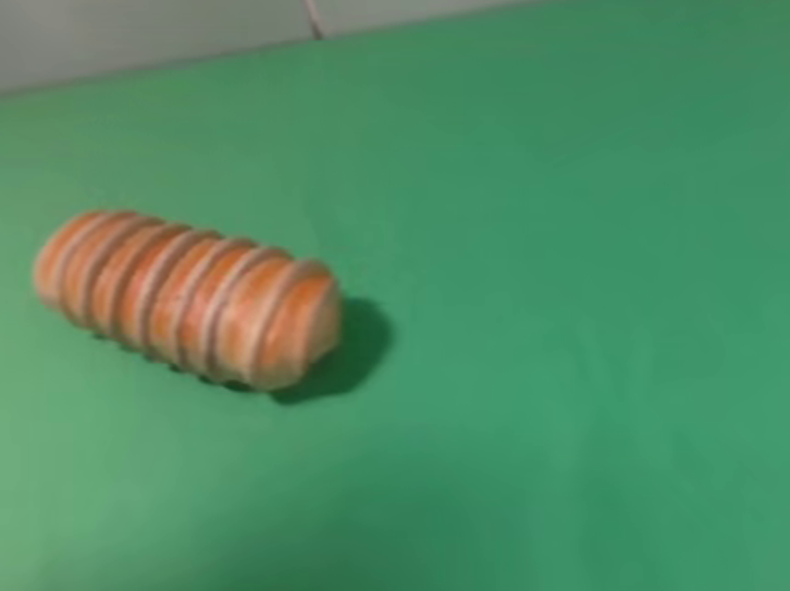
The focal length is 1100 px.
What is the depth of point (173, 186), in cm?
56.5
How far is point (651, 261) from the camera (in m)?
0.491
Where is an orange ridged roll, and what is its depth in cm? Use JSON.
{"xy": [186, 300], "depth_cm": 44.8}
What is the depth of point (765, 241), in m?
0.491
